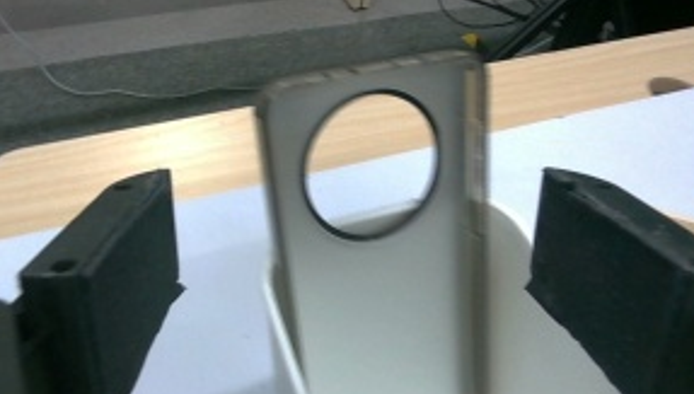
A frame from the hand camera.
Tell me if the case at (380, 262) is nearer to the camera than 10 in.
yes

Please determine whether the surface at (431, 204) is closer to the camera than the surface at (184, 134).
yes

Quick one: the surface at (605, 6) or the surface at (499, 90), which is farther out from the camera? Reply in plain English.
It would be the surface at (605, 6).

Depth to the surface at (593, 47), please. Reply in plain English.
Estimated at 20.0 in.

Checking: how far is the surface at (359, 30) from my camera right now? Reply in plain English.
About 66.1 in from the camera.

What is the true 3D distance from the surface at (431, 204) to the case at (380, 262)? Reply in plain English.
About 1.1 in apart.

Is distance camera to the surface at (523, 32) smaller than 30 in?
no

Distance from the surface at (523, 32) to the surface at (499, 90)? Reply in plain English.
I'd say 44.8 in.

